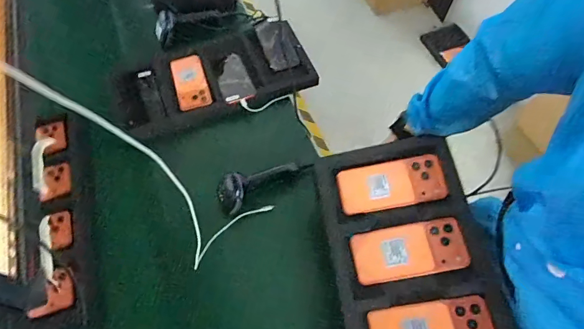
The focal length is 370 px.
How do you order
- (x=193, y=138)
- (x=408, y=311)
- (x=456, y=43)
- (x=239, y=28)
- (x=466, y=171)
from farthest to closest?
(x=456, y=43), (x=466, y=171), (x=239, y=28), (x=193, y=138), (x=408, y=311)

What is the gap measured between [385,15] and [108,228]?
1.90 meters

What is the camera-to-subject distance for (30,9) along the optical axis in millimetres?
838

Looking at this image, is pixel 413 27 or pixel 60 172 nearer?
pixel 60 172

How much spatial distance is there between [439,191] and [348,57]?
2.12 m

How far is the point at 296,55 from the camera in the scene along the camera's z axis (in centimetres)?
93.6

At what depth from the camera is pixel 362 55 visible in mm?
2501

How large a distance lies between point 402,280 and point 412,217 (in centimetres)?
9.7

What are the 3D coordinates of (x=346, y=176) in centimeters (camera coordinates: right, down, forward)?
(9.2, 1.9, 62.6)

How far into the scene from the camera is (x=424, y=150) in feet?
1.99

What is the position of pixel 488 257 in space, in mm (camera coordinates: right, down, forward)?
(280, 132, 527)

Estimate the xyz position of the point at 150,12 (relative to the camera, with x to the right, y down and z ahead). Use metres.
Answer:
(-0.370, -0.398, 0.969)

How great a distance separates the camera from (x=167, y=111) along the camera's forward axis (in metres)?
0.87

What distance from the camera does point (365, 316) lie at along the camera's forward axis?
53.5 cm

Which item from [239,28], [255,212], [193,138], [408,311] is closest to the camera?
[408,311]

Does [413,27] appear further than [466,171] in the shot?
Yes

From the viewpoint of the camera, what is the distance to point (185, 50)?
956 millimetres

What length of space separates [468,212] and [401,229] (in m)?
0.10

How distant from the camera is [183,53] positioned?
0.95 metres

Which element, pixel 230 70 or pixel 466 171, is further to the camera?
pixel 466 171

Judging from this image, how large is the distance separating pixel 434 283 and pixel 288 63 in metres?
0.62

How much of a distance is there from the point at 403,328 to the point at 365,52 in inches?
87.19

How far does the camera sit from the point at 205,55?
94.8 cm
